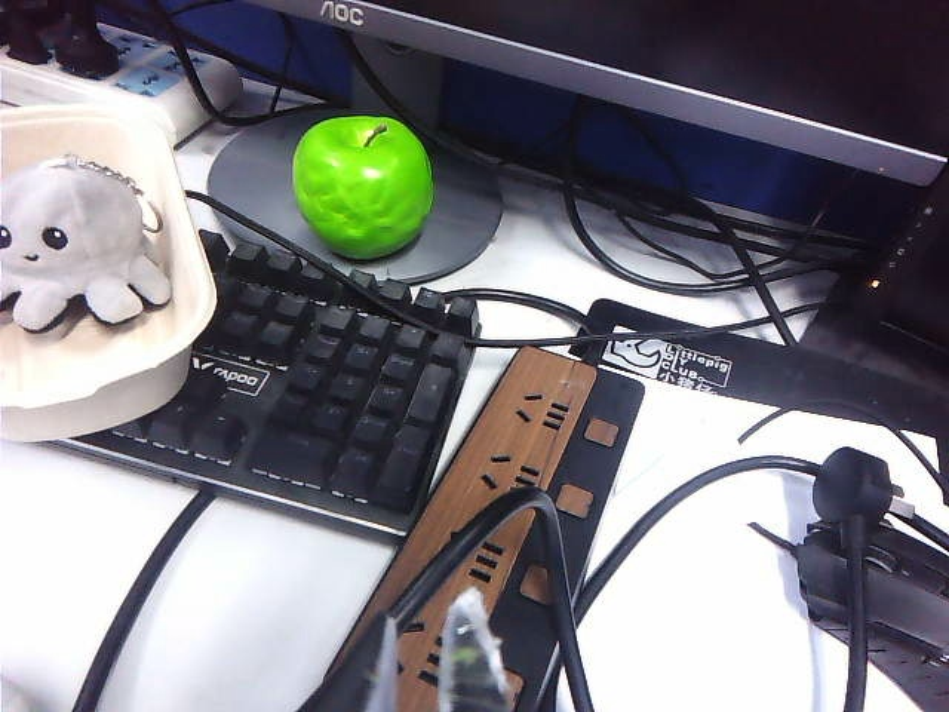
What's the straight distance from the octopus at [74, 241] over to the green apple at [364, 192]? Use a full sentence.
The straight-line distance between the octopus at [74, 241] and the green apple at [364, 192] is 13.9 centimetres.

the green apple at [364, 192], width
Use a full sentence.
The width of the green apple at [364, 192] is 7.7 centimetres.

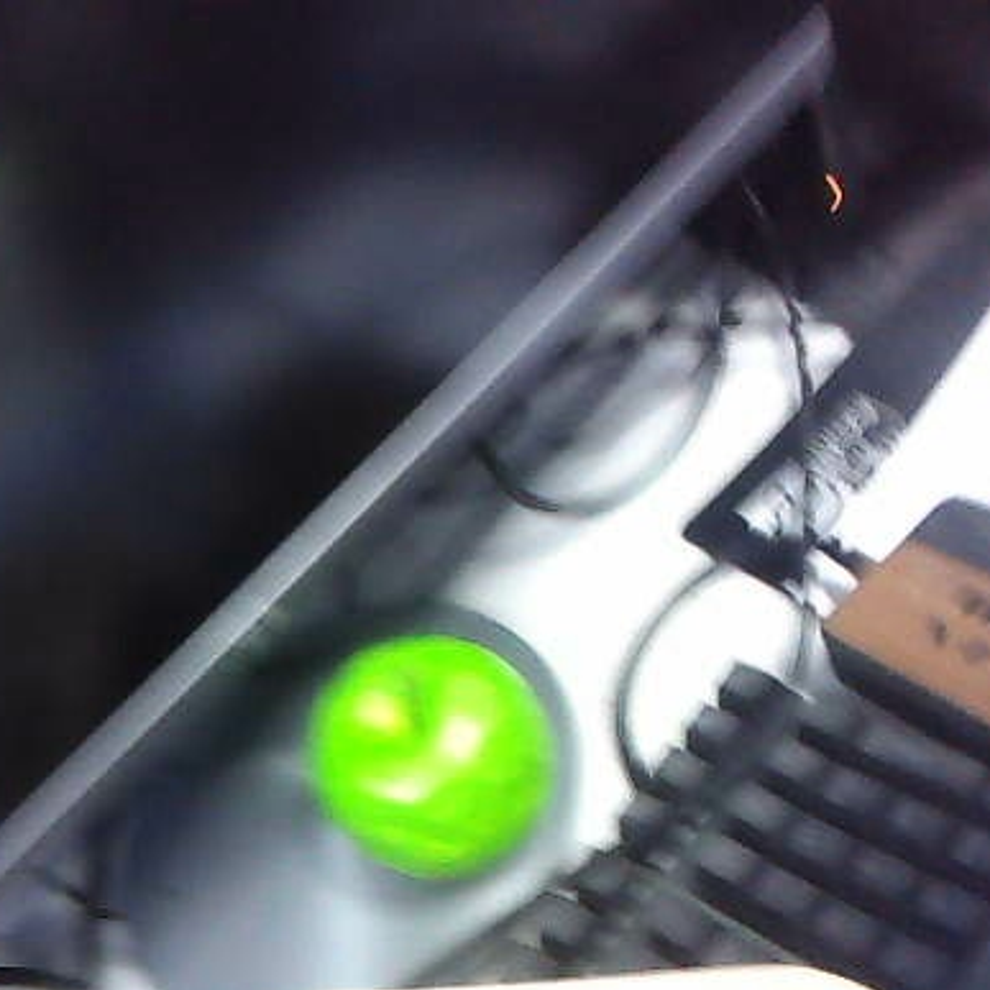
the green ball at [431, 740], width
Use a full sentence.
The width of the green ball at [431, 740] is 8.5 centimetres.

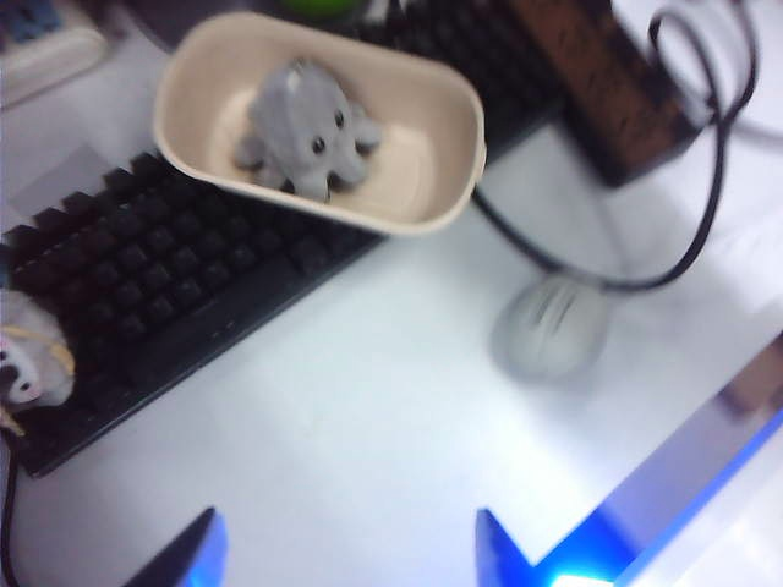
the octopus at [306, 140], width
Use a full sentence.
The width of the octopus at [306, 140] is 7.2 centimetres.

